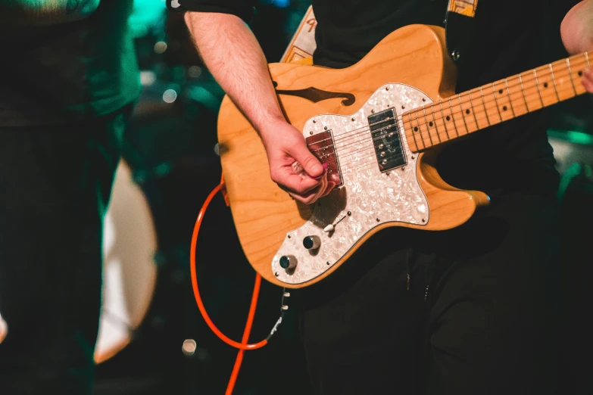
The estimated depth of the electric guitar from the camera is 105.5 centimeters.
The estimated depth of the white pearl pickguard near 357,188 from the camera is 107.2 centimeters.
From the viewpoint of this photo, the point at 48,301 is 120.5 centimeters away.
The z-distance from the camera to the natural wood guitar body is 106.8 centimeters.
